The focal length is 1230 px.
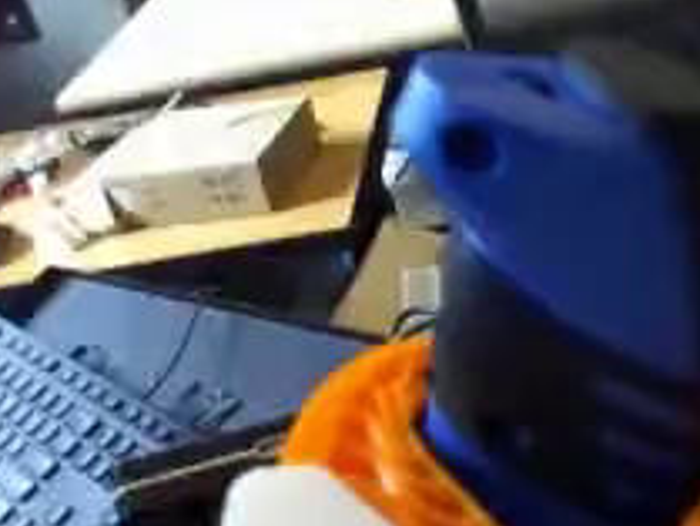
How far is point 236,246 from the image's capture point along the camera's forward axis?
4.519ft

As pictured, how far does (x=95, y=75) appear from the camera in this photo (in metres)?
2.100

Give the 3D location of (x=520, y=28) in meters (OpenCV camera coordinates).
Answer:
(0.264, -0.363, 1.884)

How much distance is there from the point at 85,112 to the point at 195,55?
0.709 ft

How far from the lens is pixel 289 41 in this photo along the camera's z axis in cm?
205.2

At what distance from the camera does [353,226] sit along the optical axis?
4.573ft

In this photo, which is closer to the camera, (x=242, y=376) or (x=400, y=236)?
(x=242, y=376)

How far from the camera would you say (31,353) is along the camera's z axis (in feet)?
3.188

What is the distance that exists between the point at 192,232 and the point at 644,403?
1312mm

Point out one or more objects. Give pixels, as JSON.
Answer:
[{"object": "barrel", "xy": [587, 346]}]

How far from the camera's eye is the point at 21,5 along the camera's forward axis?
1776mm

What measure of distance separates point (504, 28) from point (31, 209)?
29.23 inches

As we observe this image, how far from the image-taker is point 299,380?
0.872m

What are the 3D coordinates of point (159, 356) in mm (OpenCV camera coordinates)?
(-135, 69, 939)

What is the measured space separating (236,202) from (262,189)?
0.035m

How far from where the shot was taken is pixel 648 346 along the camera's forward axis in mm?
144

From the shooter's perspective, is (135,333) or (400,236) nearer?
(135,333)
